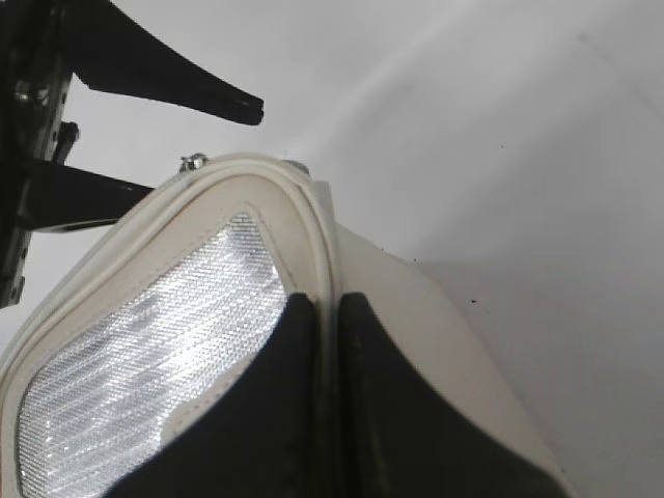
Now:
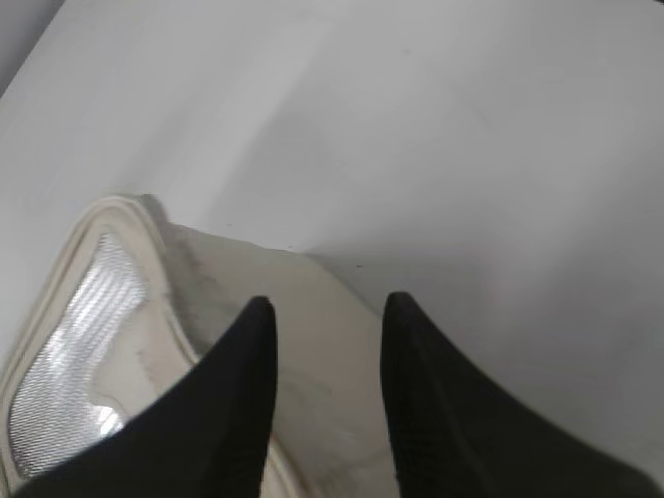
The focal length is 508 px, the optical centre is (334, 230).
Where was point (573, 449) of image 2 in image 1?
on the gripper
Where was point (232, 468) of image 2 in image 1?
on the gripper
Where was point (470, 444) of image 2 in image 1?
on the gripper
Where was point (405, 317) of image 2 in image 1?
on the gripper
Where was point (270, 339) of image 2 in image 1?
on the gripper
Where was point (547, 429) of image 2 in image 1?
on the gripper
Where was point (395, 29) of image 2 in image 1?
out of view
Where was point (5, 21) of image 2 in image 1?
out of view
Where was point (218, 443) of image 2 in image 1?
on the gripper
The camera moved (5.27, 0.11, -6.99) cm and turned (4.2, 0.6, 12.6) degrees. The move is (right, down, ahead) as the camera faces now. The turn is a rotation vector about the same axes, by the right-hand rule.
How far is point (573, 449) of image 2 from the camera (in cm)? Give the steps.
Same point in image 1: it moves with the camera, so can't triangulate
Estimated depth ≈ 6.3 cm
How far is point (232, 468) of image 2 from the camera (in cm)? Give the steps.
Same point in image 1: it moves with the camera, so can't triangulate
Estimated depth ≈ 7.5 cm
